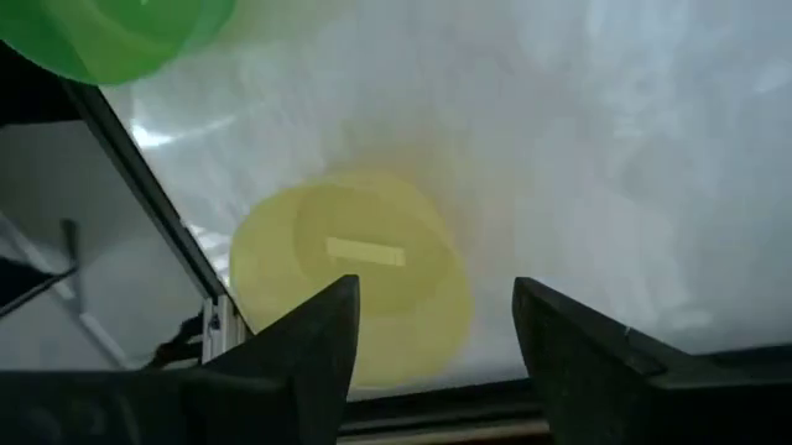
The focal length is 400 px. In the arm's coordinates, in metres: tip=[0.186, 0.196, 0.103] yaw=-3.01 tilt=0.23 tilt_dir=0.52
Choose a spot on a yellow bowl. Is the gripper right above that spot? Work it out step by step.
Yellow bowl: at (375, 223)
Where the gripper would land: (465, 169)
Error right in the image ≈ -0.049 m
Error up in the image ≈ -0.037 m
Image right, in the arm's axes = (cos(yaw), sin(yaw)) = (cos(-3.01), sin(-3.01)) = (-0.991, -0.131)
Image up, in the arm's axes = (-sin(yaw), cos(yaw)) = (0.131, -0.991)
Move = error right * image right + error up * image up = -0.049 * (-0.991, -0.131) + (-0.037) * (0.131, -0.991) = (0.044, 0.043) m
Target = tip + move = (0.186, 0.196) + (0.044, 0.043) = (0.230, 0.239) m
Distance to move = sqrt(0.044^2 + 0.043^2) = 0.062 m
Lined up (within 0.02 m)? 0.062 >= 0.02, so no
